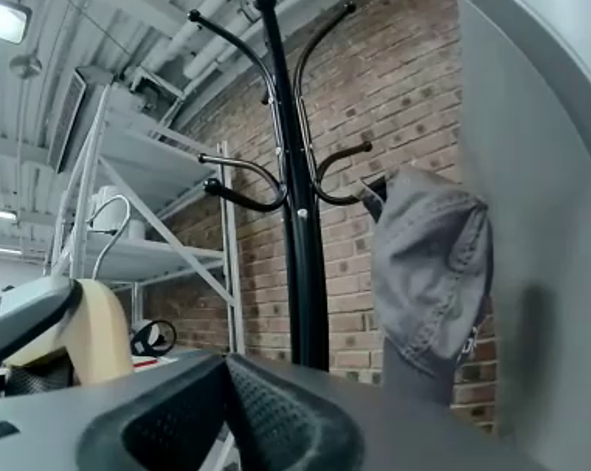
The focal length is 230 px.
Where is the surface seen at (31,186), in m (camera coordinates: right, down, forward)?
(-3.318, -0.708, 1.767)

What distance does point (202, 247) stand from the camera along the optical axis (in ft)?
3.908

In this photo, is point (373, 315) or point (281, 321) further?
point (281, 321)

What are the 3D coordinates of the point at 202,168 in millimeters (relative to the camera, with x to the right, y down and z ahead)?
(-427, -328, 1025)

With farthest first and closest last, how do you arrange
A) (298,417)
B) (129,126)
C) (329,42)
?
(329,42) > (129,126) > (298,417)

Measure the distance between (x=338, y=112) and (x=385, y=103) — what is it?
179 mm

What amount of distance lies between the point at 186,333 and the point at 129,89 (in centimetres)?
160.0

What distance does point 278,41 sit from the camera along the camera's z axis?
8.17 inches

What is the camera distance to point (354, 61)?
0.875 meters

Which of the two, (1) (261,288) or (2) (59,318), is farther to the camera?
(1) (261,288)

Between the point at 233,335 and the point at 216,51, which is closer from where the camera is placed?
the point at 233,335

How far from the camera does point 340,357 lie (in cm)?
75.0

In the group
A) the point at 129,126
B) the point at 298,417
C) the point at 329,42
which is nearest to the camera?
the point at 298,417

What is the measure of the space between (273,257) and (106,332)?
33.57 inches

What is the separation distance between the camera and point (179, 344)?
117.1 centimetres

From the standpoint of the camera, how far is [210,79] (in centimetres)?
136.2

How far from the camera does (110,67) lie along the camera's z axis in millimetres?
1133

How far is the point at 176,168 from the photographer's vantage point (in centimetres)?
97.8

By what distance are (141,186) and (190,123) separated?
2.277 ft

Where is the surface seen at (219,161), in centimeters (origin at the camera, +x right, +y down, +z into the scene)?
(-14.0, -14.4, 42.3)

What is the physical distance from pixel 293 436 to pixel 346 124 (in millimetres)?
957

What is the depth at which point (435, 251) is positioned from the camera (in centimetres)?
20.4

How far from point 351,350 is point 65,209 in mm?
1675
